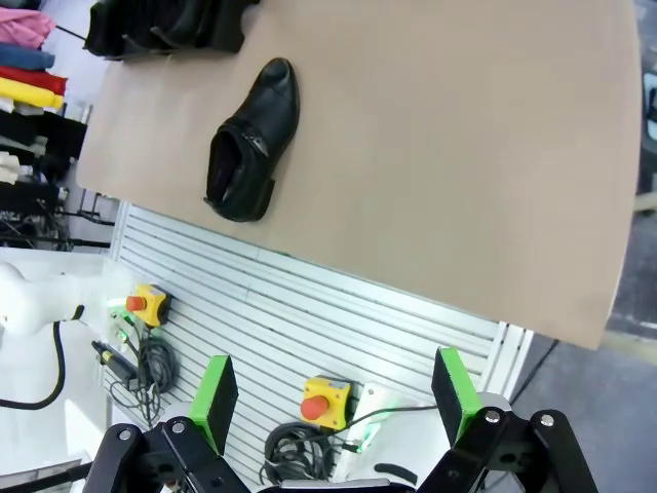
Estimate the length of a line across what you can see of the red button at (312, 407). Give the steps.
True size ~ 4.5 cm
Opposite edges: (301, 407), (329, 407)
Apparent size = 329 - 301 = 28 px
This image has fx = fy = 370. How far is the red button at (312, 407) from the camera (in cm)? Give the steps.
Depth = focal length * true size / apparent size = 370 * 4.5 / 28 = 59.5 cm
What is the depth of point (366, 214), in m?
0.507
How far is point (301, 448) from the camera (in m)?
0.661
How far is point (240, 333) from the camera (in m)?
0.754
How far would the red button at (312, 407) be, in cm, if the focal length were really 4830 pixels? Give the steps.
Depth = focal length * true size / apparent size = 4830 * 4.5 / 28 = 776.2 cm
